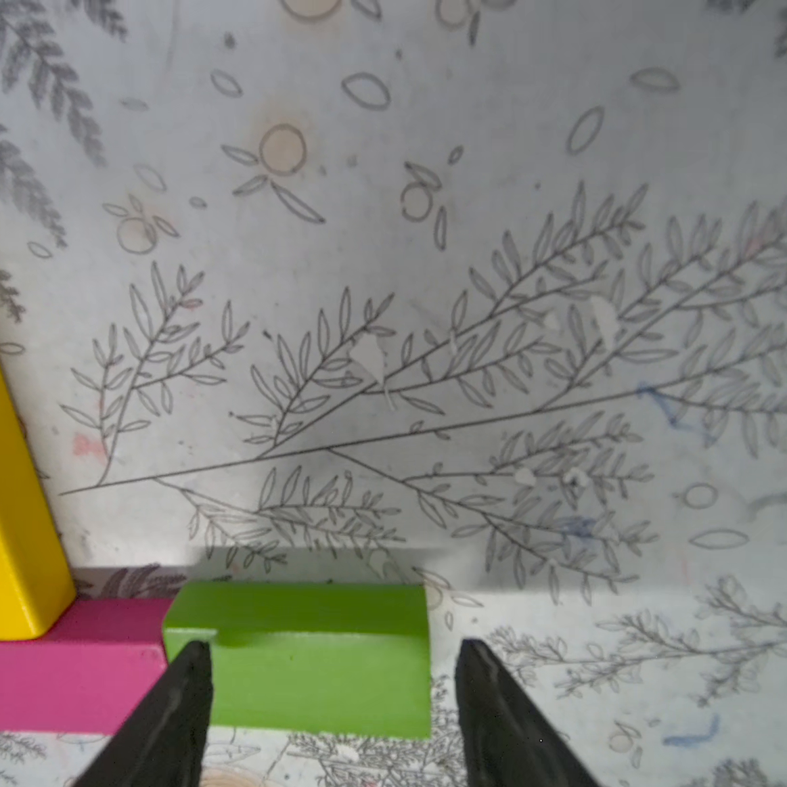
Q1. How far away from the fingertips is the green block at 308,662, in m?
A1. 0.009 m.

